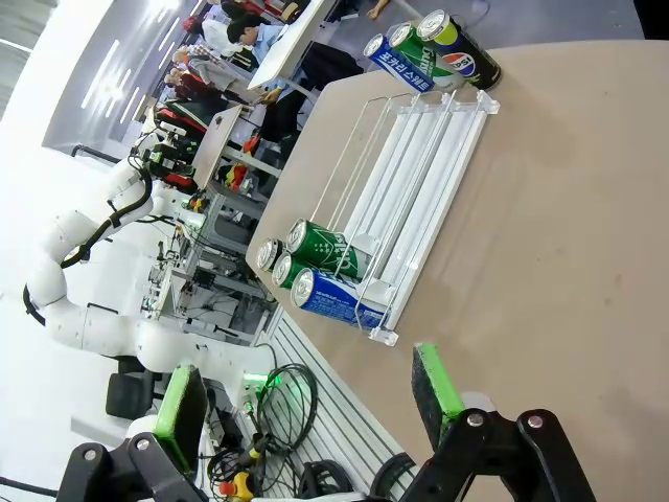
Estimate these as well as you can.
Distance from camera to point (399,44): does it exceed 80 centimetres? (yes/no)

No

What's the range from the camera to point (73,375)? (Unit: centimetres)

269.1 centimetres

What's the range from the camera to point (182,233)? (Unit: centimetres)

268.9 centimetres

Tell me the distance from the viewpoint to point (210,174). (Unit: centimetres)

218.2 centimetres

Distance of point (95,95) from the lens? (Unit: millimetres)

3790 millimetres

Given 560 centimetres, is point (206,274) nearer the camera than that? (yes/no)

Yes

